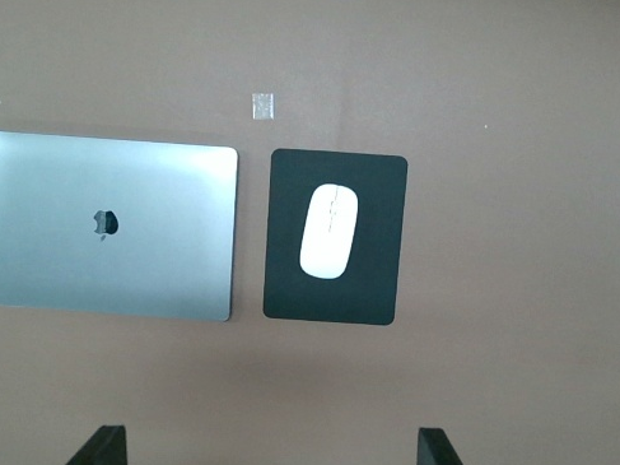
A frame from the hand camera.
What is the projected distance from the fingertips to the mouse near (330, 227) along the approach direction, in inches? 17.4 in from the fingertips.
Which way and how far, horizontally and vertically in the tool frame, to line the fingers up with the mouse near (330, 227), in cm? It's 4.1 cm to the right and 5.4 cm up.
